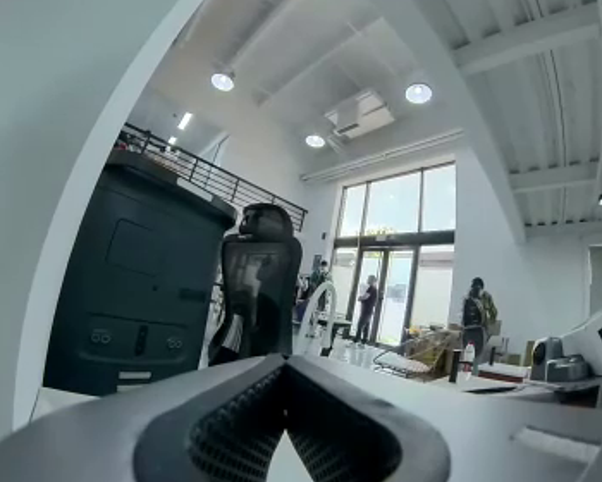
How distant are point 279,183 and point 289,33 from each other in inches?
155.43

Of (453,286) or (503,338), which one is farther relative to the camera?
(453,286)

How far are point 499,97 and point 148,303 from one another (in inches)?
107.44

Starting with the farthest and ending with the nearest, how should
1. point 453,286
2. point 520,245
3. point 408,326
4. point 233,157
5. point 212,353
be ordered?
point 233,157 > point 408,326 > point 453,286 > point 520,245 > point 212,353

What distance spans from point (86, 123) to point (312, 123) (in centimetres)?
746.4

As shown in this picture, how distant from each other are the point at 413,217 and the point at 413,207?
0.269 m

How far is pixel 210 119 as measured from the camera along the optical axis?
5.882 meters

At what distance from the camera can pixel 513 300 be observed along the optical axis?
382.1 cm

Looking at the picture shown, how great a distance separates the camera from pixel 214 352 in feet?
3.642

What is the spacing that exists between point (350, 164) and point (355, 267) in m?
2.815

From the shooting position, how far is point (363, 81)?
5263mm

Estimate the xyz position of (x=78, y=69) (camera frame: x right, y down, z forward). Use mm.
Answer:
(-238, -183, 188)

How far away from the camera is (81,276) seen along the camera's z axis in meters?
0.505

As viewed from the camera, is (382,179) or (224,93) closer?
(224,93)

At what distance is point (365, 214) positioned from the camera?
7.008 m

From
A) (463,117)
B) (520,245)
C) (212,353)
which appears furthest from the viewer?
(520,245)

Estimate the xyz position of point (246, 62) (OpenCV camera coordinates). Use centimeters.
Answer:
(-124.6, -423.8, 529.3)

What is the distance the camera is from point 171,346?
0.704m

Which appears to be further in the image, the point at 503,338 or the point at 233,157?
the point at 233,157

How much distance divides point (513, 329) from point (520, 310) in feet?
1.122

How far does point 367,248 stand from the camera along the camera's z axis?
6665mm

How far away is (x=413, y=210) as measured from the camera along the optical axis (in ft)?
19.690

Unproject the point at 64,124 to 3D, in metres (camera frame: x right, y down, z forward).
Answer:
(-0.238, -0.116, 0.188)
